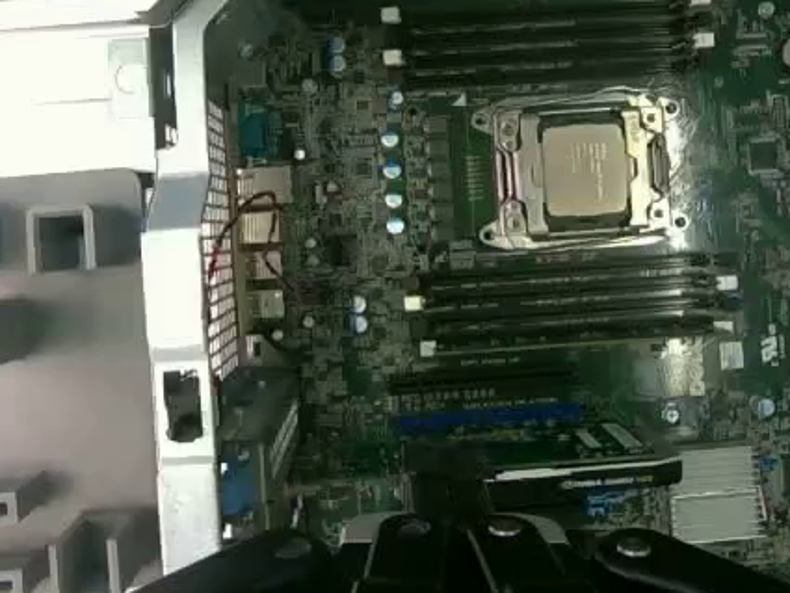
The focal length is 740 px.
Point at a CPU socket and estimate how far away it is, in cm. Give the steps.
Position in the image: (584, 158)
Edges: (496, 174), (669, 163)
Apparent size = √((669 − 496)² + (174 − 163)²) = 173 px
Real size ≈ 8.4 cm
Distance = focal length × real size ÷ apparent size = 740 × 8.4 ÷ 173 = 35.9 cm
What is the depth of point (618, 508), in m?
0.353
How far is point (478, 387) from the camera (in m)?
0.353
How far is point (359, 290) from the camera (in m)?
0.354
